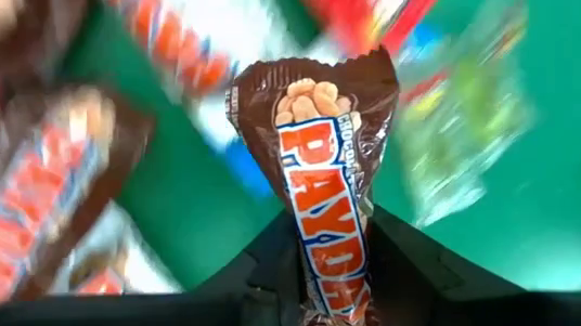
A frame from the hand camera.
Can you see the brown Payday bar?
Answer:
yes
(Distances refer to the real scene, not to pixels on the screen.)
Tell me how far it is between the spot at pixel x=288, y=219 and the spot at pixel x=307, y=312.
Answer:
1.0 inches
